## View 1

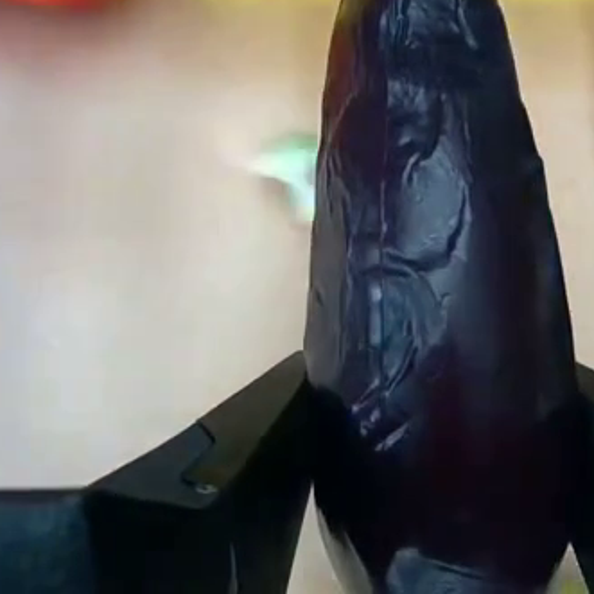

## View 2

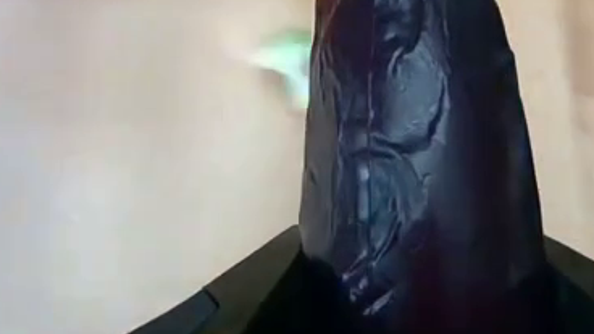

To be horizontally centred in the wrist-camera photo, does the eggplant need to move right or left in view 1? Left.
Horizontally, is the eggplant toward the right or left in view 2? Right.
